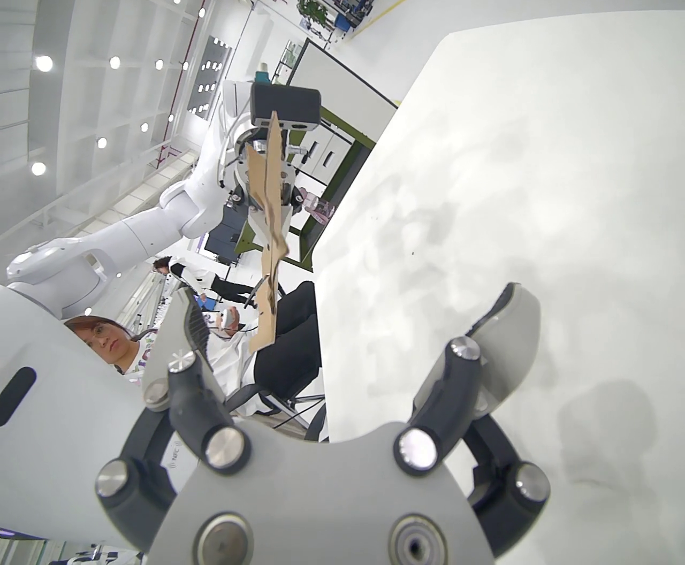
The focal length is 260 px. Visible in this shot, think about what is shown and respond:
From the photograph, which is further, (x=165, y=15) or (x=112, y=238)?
(x=165, y=15)

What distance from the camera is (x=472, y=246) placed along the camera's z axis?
0.280 meters

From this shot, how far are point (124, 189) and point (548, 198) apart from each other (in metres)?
7.412

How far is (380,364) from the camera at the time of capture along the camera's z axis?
0.349 metres

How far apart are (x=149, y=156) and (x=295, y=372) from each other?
7.170 meters

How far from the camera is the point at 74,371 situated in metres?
0.321

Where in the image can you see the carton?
[268, 213]

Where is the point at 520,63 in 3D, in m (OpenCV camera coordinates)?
(0.237, -0.265, 0.296)

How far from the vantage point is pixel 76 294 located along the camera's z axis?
0.437m

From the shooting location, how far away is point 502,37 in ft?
1.122

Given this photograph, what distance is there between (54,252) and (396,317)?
22.74 inches

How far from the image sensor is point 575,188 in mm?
202

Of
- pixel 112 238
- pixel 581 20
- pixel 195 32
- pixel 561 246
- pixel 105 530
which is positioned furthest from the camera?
pixel 195 32

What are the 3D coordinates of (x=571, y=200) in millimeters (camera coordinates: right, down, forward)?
(201, -60, 201)

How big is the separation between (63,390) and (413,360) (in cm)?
44.3

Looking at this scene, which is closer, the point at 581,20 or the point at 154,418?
the point at 154,418

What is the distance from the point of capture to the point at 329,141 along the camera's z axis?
1700mm

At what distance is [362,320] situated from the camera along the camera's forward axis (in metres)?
0.425
